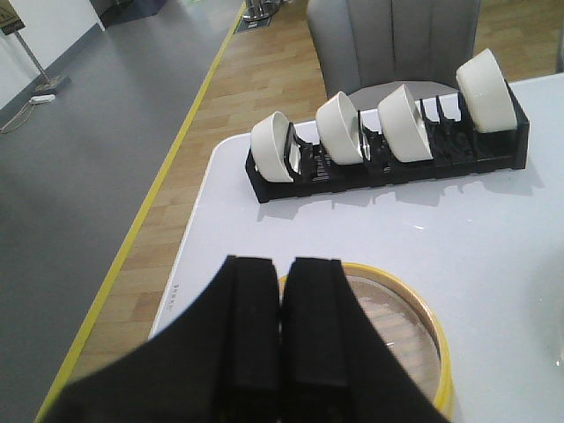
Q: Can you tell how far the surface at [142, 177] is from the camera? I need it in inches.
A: Roughly 94.6 in
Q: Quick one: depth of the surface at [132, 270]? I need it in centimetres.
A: Roughly 185.6 cm
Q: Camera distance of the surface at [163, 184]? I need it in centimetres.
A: Roughly 229.1 cm
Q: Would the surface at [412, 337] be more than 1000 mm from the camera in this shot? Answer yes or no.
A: No
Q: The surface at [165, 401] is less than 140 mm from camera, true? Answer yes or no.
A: Yes
